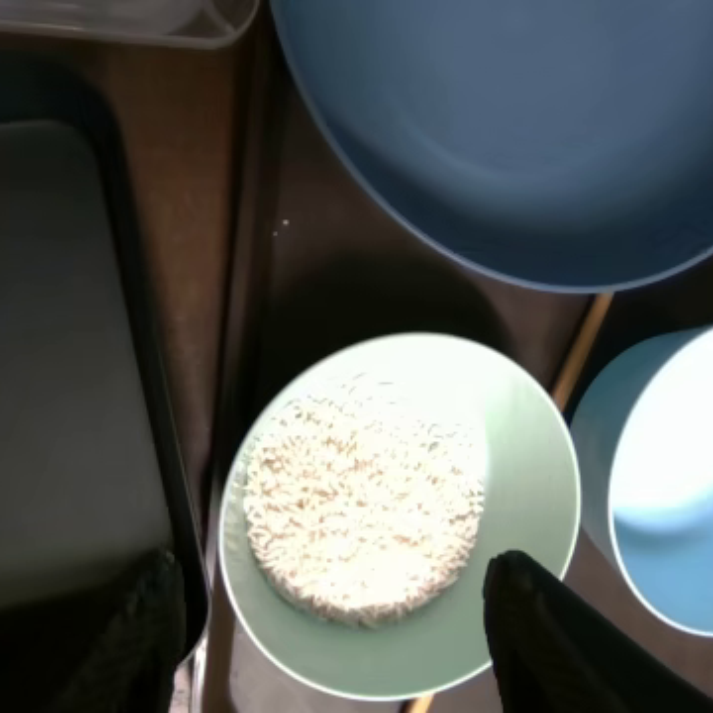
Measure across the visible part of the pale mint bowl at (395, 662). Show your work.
Actual size ≈ 12.1 cm
Edge pixels: (273, 662), (518, 366)
Apparent size = √((518 - 273)² + (662 - 366)²) = 384 px
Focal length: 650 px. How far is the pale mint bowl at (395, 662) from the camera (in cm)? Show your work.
Depth = focal length × actual size / apparent size = 650 × 12.1 / 384 = 20.5 cm
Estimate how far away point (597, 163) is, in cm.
25.1
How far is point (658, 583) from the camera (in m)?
0.255
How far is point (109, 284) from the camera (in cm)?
21.6
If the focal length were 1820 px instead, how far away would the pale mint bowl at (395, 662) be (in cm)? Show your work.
Depth = focal length × actual size / apparent size = 1820 × 12.1 / 384 = 57.3 cm
